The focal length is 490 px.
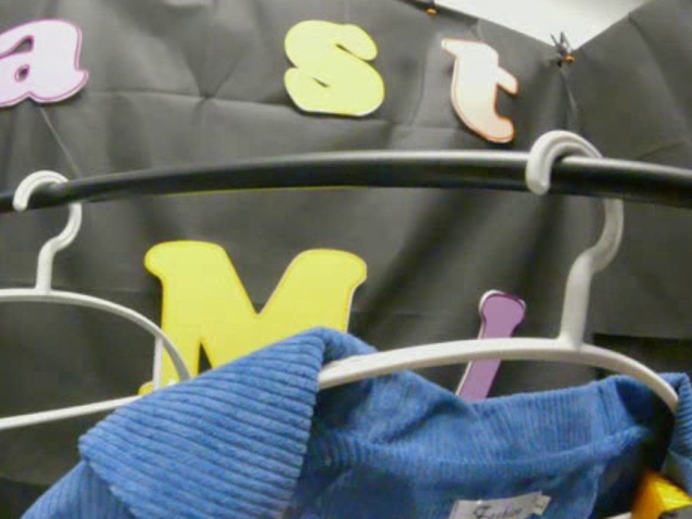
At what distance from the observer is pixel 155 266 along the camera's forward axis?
628mm

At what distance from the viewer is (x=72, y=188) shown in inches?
9.86

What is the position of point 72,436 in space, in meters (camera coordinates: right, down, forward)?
(-0.359, 0.277, 0.522)

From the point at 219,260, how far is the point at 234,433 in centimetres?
56.3

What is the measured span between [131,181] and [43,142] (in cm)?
50.6

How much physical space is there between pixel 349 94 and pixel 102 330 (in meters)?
0.59

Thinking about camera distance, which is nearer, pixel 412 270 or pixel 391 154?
pixel 391 154

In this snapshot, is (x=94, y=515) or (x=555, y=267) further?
(x=555, y=267)

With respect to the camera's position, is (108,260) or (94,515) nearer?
(94,515)

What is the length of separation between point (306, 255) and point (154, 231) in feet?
0.74

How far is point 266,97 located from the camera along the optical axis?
28.58 inches

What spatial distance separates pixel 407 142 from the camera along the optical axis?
803mm

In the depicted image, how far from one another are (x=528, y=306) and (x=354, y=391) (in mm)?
756

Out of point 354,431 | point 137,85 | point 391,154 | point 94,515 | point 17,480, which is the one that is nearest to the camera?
point 94,515

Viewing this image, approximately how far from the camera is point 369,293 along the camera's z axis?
0.74m

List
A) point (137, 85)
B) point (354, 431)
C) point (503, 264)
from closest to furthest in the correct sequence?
point (354, 431) < point (137, 85) < point (503, 264)

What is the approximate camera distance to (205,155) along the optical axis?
2.222 feet

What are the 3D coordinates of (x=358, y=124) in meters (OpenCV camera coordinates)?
(0.036, -0.252, 0.773)

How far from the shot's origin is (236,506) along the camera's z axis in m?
0.11

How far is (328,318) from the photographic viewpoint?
0.70 m

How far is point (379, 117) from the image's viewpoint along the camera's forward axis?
2.598ft

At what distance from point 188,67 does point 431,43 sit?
0.49m

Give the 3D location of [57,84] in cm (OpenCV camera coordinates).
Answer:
(-41.9, -33.9, 60.6)
